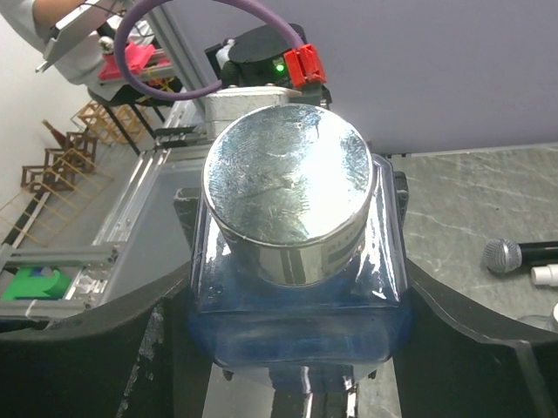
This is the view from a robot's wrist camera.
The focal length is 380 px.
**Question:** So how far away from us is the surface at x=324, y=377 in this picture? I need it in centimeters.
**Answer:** About 11.6 cm from the camera.

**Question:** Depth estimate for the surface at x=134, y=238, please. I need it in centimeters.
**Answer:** Looks like 84.2 cm.

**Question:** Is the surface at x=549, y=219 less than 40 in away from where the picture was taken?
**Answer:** yes

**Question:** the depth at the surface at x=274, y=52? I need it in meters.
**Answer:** The depth is 0.249 m.

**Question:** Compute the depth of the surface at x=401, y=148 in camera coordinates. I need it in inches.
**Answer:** Approximately 31.1 in.

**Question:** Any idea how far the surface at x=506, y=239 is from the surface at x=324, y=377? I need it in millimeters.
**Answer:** My estimate is 585 mm.

